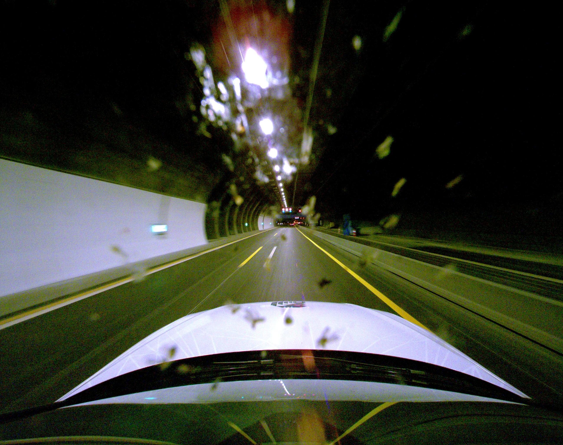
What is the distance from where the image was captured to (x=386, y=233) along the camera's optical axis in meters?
21.8

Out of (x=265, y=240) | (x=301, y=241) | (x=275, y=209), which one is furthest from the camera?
(x=275, y=209)

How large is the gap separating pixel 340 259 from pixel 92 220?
29.2 feet

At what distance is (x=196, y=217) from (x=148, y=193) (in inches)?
214

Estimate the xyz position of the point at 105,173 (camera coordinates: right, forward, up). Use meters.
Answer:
(-5.95, 7.24, 1.62)

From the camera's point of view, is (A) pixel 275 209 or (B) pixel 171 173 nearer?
(B) pixel 171 173

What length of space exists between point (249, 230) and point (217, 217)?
1608 cm

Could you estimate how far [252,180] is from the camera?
23521 millimetres

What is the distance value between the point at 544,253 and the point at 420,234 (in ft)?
27.3

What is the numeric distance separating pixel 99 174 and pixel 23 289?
3732 mm

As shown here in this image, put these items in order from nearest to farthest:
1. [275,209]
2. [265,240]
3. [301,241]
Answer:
1. [301,241]
2. [265,240]
3. [275,209]

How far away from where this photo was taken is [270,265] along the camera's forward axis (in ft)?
25.1

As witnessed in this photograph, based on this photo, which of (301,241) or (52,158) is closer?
(52,158)

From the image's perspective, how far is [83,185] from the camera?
262 inches

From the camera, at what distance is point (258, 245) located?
13.9 metres

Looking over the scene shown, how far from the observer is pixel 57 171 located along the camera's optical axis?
5844 millimetres

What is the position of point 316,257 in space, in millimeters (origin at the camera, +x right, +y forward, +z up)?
(1501, 9166, -1493)

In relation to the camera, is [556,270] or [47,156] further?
[556,270]

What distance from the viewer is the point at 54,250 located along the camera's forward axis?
19.4 feet

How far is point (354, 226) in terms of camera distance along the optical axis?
22.2 meters

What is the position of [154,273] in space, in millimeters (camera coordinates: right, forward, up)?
(-3928, 6592, -1543)

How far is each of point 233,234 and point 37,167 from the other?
19.9 m

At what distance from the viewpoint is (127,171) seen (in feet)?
26.3
